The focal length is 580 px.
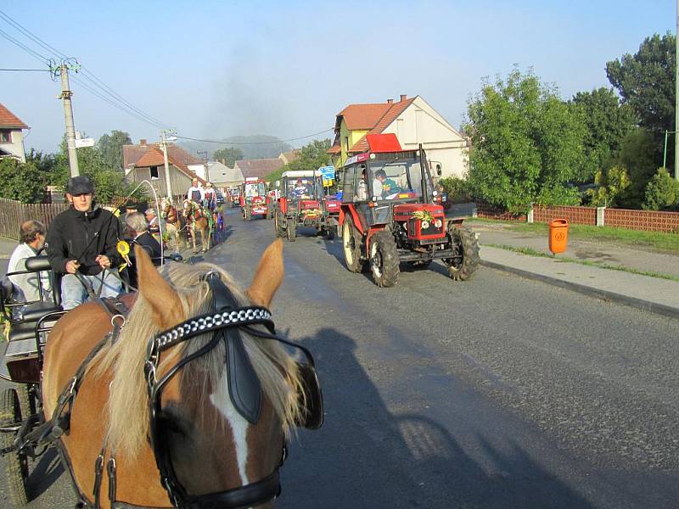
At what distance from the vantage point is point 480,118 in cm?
2330

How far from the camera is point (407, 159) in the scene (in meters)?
13.3

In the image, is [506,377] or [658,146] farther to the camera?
[658,146]

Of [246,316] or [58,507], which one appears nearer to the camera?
[246,316]

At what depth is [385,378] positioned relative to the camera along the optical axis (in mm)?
6168

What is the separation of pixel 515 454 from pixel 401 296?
635cm

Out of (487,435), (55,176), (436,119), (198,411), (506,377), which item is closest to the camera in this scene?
(198,411)

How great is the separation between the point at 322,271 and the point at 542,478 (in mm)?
10634

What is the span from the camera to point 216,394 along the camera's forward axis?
1.74 metres

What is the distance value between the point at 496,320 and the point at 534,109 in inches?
621

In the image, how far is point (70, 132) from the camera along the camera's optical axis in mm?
16891

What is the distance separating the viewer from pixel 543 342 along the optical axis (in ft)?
23.7

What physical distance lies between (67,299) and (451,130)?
49.3 metres

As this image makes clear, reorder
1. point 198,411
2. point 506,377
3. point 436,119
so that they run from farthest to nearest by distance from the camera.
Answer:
point 436,119, point 506,377, point 198,411

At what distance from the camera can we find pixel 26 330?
156 inches

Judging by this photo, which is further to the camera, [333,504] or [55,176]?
[55,176]

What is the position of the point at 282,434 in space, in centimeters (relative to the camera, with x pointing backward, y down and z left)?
(-188, 59, 19)

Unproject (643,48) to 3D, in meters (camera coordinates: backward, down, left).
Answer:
(-56.03, -19.99, -29.56)

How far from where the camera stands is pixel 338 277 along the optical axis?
1335 centimetres

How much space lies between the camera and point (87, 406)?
8.04 ft

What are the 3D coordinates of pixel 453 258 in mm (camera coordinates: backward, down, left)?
(-11906, 79, -2356)

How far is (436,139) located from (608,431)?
47.9 m

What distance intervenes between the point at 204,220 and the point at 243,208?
79.6 ft
